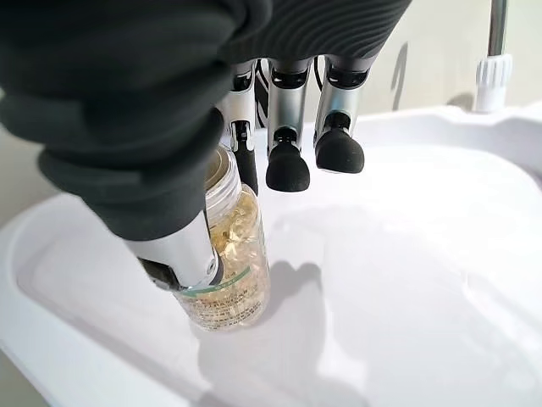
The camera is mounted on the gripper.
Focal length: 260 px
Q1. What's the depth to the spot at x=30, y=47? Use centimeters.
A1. approx. 3.6 cm

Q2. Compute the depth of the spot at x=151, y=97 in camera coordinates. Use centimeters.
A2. approx. 4.4 cm

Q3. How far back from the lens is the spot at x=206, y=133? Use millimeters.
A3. approx. 59 mm

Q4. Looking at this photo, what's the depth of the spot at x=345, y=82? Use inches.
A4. approx. 4.5 in

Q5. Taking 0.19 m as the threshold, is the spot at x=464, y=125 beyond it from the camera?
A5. yes

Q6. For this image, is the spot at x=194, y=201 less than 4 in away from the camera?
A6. yes

